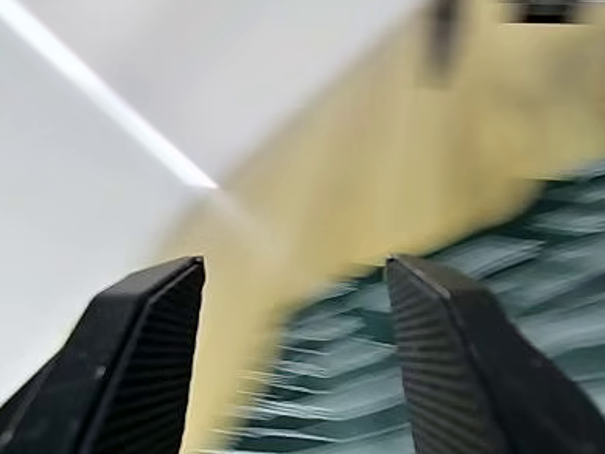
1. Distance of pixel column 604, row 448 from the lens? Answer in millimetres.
Looks like 56 mm.
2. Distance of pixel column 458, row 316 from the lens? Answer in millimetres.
Looks like 70 mm.
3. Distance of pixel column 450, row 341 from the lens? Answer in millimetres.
Looks like 69 mm.
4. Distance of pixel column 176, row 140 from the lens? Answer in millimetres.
Looks like 1071 mm.
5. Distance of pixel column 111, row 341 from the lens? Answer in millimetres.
Looks like 64 mm.
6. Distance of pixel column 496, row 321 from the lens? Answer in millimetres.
Looks like 70 mm.
